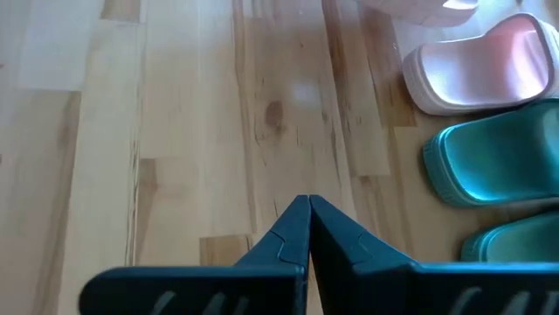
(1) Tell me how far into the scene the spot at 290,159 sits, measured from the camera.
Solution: 25.1 cm
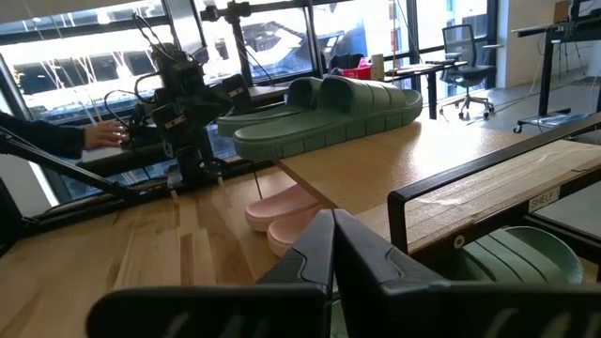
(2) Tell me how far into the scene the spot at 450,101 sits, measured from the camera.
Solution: 412.1 cm
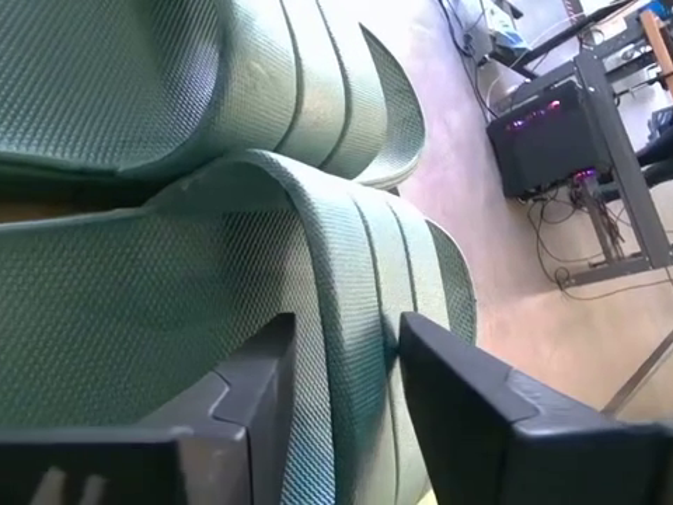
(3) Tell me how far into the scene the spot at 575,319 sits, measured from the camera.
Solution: 280.3 cm
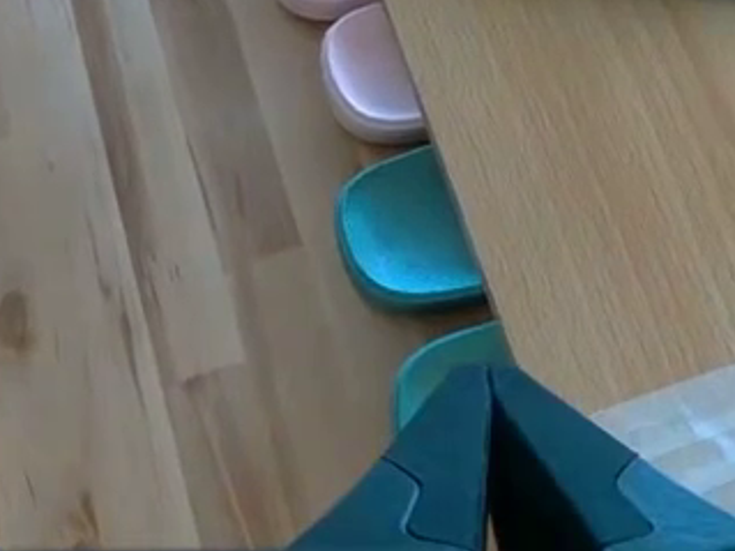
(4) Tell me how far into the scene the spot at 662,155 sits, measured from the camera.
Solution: 24.6 cm
